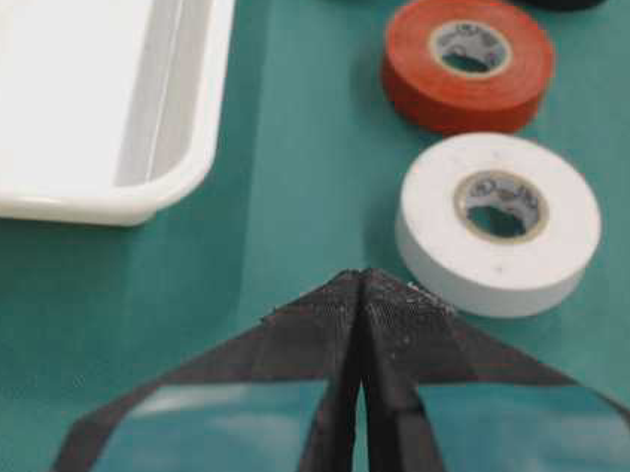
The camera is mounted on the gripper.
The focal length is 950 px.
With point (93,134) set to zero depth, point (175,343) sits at -5.8 cm.
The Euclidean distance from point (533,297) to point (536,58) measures 11.5 cm.
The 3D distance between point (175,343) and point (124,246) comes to 4.3 cm.
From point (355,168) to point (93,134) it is 9.8 cm.
